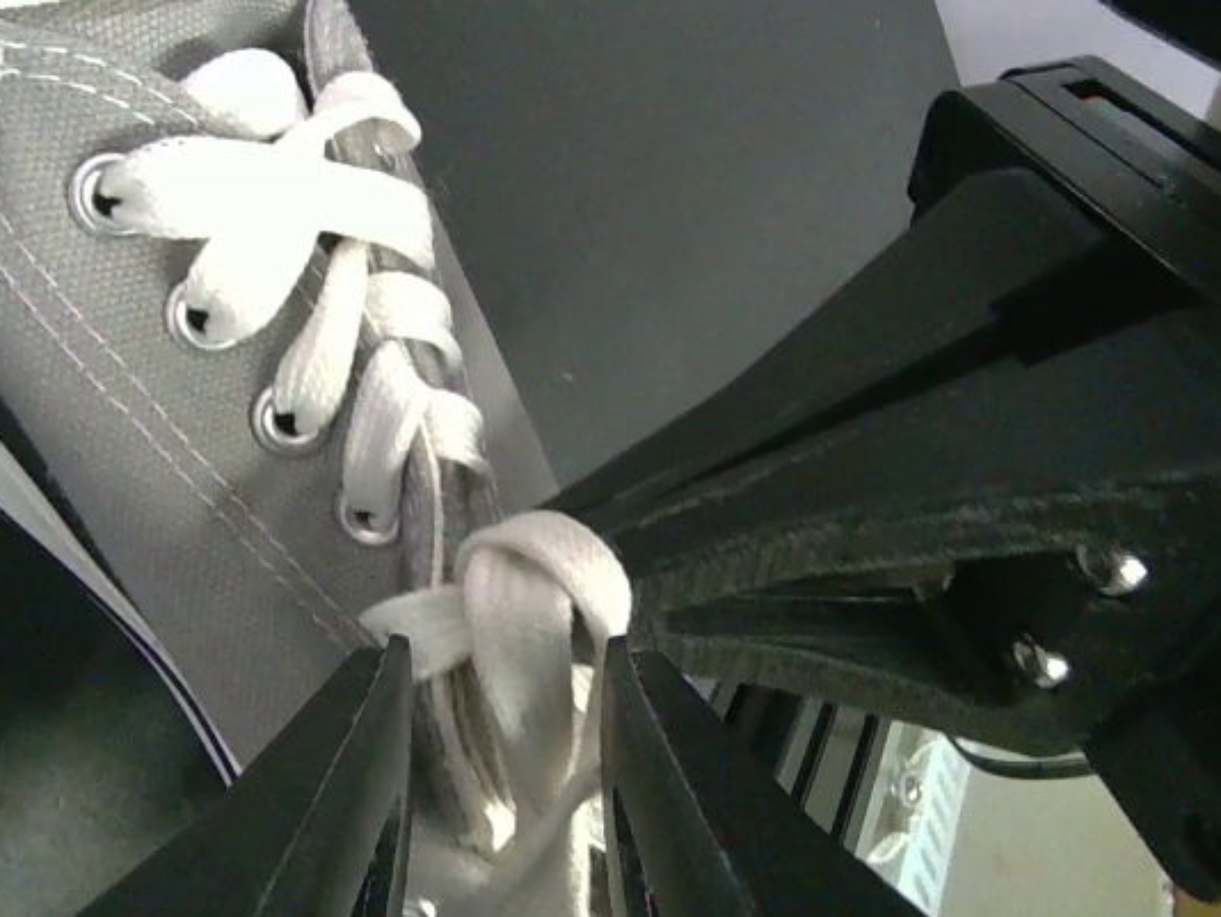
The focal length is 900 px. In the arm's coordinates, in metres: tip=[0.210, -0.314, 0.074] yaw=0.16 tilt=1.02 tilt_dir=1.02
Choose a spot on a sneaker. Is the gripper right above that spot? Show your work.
Sneaker: pixel (99, 206)
Spot straight below the gripper: (465, 690)
Offset right in the image: about -0.039 m
Offset up in the image: about 0.051 m
Image right, in the arm's axes = (cos(yaw), sin(yaw)) = (cos(0.16), sin(0.16)) = (0.987, 0.159)
Image up, in the arm's axes = (-sin(yaw), cos(yaw)) = (-0.159, 0.987)
Move = offset right * image right + offset up * image up = -0.039 * (0.987, 0.159) + 0.051 * (-0.159, 0.987) = (-0.047, 0.044) m
Goal = tip + move = (0.210, -0.314) + (-0.047, 0.044) = (0.163, -0.270) m
Length of the move = sqrt((-0.047)^2 + 0.044^2) = 0.064 m
Lined up (within 0.02 m)? 0.064 >= 0.02, so no
